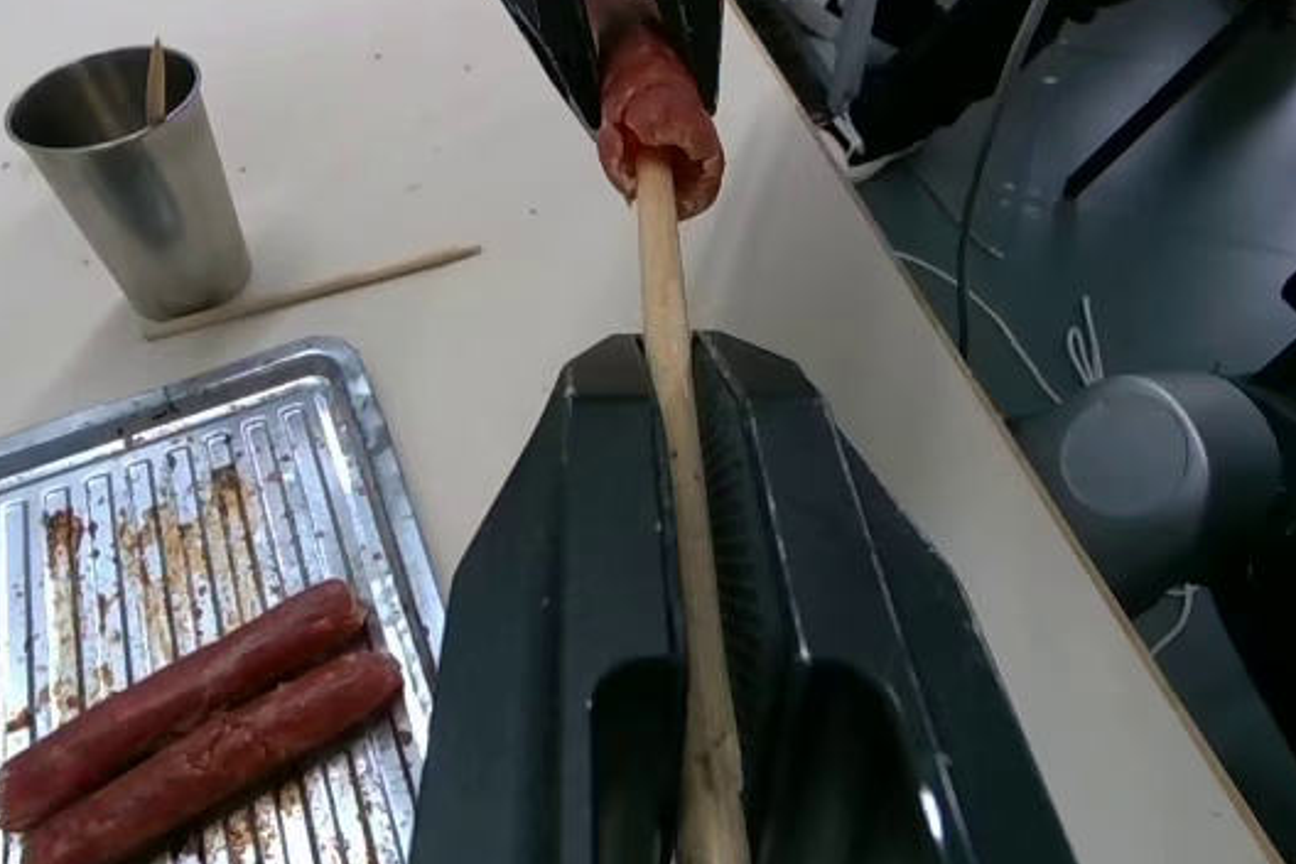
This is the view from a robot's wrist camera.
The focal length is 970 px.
Which edge of the photo, left or right, is the cup farther from? Answer in JSON.
=> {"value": "right"}
Is it true that the sausage is anywhere but the right half of the image? Answer in JSON.
=> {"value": "yes"}
